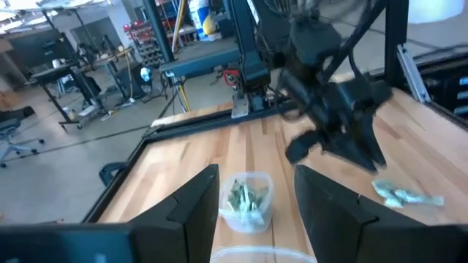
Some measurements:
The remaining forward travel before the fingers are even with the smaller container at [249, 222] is 182 millimetres.
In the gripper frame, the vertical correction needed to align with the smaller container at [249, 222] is 183 millimetres down.
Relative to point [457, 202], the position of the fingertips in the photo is higher.
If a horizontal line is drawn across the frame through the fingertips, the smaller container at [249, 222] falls below it.
